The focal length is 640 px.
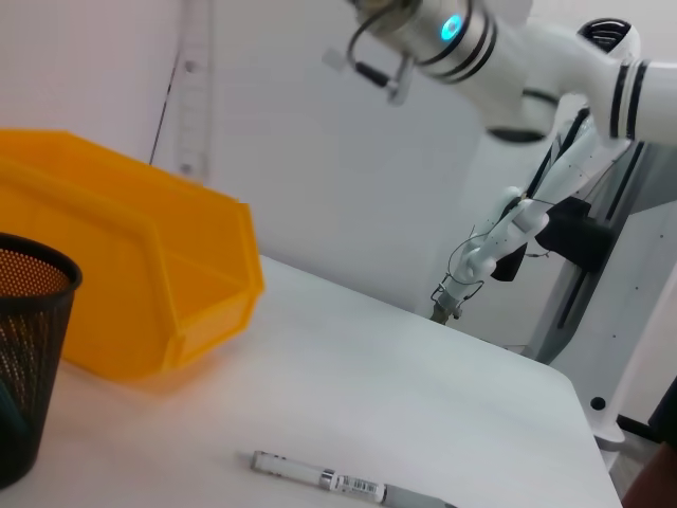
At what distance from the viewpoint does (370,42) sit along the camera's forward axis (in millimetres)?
798

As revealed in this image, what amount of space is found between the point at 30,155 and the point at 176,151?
0.36 m

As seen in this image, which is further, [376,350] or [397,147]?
[397,147]

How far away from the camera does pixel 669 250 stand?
72.81 inches

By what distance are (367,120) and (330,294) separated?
0.23 metres

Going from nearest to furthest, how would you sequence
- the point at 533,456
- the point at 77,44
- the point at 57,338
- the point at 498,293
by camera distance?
the point at 57,338
the point at 533,456
the point at 77,44
the point at 498,293

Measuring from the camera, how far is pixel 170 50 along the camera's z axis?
832 mm

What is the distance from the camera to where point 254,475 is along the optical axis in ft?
1.28

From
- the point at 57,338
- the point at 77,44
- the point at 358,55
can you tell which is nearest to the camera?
the point at 57,338

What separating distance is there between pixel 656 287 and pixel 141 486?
1.84 m

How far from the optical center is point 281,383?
0.51 meters

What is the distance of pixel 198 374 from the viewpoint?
48.5cm

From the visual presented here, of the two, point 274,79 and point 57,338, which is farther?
point 274,79

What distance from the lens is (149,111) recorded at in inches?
32.80

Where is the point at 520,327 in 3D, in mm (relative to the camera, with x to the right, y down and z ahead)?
(725, 273, 2481)

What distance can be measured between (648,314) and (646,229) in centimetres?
25.0

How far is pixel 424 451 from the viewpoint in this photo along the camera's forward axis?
483 mm

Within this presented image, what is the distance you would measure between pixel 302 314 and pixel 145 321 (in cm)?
28.0

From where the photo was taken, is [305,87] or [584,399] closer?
[305,87]

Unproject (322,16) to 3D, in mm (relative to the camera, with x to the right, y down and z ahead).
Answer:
(-12, -298, 804)

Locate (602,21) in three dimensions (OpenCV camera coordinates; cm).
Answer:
(80.2, -69.7, 192.9)

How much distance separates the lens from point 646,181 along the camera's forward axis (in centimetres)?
183.4

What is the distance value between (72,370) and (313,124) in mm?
492
